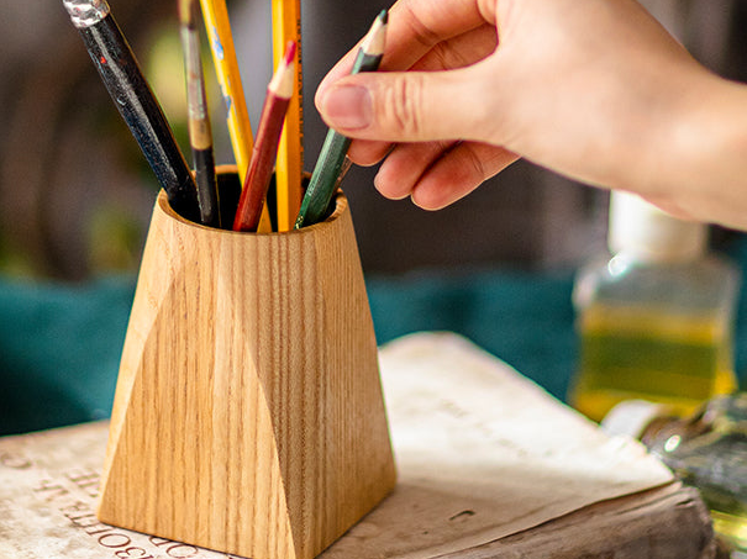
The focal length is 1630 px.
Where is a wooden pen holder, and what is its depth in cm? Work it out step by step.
Position in the image: (250, 393)
Edges: (227, 174), (242, 555)
Apparent span = sqrt((242 - 227)**2 + (555 - 174)**2) = 381 px
Real span ~ 10.2 cm
Depth = focal length * real span / apparent span = 1630 * 10.2 / 381 = 43.6 cm
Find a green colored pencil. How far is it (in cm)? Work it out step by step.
Position in the image: (337, 140)
Edges: (308, 226), (384, 9)
Apparent span = sqrt((384 - 308)**2 + (226 - 9)**2) = 230 px
Real span ~ 6.1 cm
Depth = focal length * real span / apparent span = 1630 * 6.1 / 230 = 43.2 cm
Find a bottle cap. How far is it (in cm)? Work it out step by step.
Position in the image: (652, 231)
Edges: (609, 215), (704, 251)
Apparent span = sqrt((704 - 609)**2 + (251 - 215)**2) = 102 px
Real span ~ 3.7 cm
Depth = focal length * real span / apparent span = 1630 * 3.7 / 102 = 59.1 cm
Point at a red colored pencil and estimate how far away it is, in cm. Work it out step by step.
Position in the image: (267, 144)
Edges: (242, 231), (292, 41)
Apparent span = sqrt((292 - 242)**2 + (231 - 41)**2) = 196 px
Real span ~ 5.0 cm
Depth = focal length * real span / apparent span = 1630 * 5.0 / 196 = 41.6 cm
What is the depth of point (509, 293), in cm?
70.9
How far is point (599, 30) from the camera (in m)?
0.40
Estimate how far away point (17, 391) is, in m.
0.61
